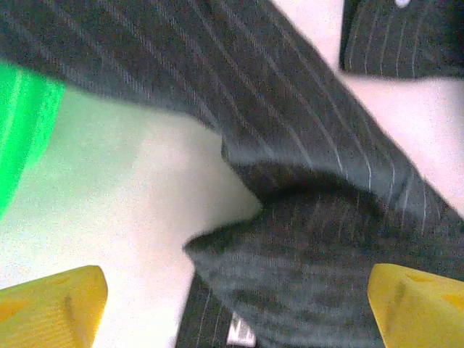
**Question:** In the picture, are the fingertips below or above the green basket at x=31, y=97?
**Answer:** Below

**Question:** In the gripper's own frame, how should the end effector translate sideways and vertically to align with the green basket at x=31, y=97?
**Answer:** Left 0.072 m / up 0.053 m

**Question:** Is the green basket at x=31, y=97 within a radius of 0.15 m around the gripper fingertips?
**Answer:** Yes

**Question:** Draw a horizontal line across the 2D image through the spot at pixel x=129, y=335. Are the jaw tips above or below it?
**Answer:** Above

